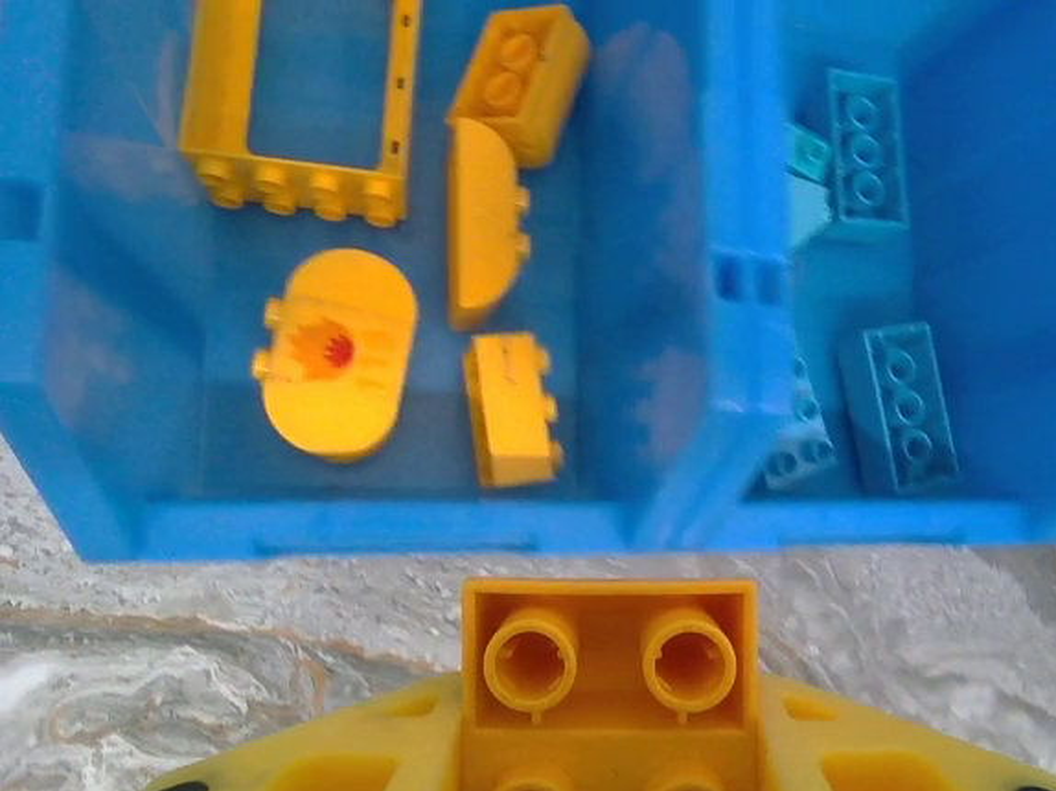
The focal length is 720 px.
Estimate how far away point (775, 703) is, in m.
0.079
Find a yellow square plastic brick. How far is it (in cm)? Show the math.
Location: (528, 63)
Edges: (472, 59), (573, 97)
Span in pixels = √((573 - 472)² + (97 - 59)²) = 108 px
Real span ≈ 3.8 cm
Distance from the camera = focal length · real span / span in pixels = 720 · 3.8 / 108 = 25.3 cm
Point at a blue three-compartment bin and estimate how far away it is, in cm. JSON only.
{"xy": [668, 298], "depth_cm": 18.8}
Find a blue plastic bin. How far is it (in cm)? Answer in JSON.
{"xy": [137, 286], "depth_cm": 17.5}
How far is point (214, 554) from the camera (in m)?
0.183
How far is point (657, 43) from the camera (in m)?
0.201
